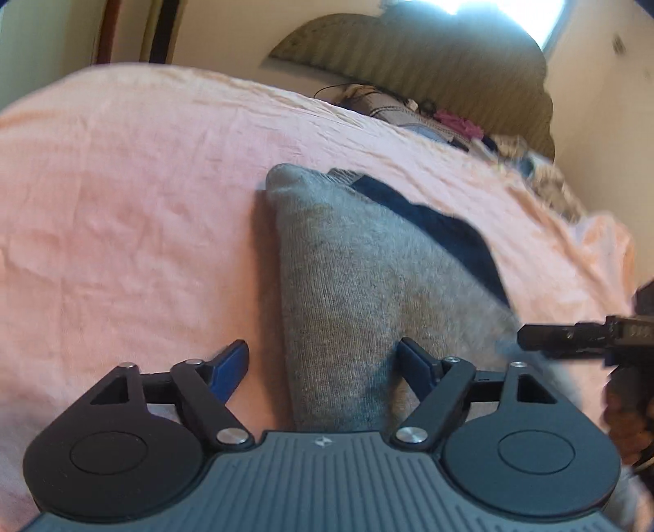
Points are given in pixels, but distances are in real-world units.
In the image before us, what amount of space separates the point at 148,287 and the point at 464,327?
0.196 m

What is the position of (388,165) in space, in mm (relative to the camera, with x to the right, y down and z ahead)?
(95, -155, 418)

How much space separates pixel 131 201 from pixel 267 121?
0.259 m

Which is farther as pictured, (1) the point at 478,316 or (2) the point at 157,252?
(1) the point at 478,316

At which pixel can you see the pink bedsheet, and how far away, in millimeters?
[123,197], 191 millimeters

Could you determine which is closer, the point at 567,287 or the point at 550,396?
the point at 550,396

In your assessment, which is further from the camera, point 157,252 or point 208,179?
point 208,179

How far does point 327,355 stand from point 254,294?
2.68 inches

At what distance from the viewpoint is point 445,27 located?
3.302 feet

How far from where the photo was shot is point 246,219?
22.7 centimetres

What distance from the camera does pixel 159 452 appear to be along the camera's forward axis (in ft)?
0.162

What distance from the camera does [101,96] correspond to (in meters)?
0.292

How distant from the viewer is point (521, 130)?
149.4 centimetres

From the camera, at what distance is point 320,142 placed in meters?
0.391

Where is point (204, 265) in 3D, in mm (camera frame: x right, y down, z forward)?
(-73, -4, 181)

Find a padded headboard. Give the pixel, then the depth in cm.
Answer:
[409, 53], 110.7 cm

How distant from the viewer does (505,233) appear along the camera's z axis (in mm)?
423

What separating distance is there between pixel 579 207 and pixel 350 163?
1585 millimetres

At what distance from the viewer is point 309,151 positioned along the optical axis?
35.7 centimetres
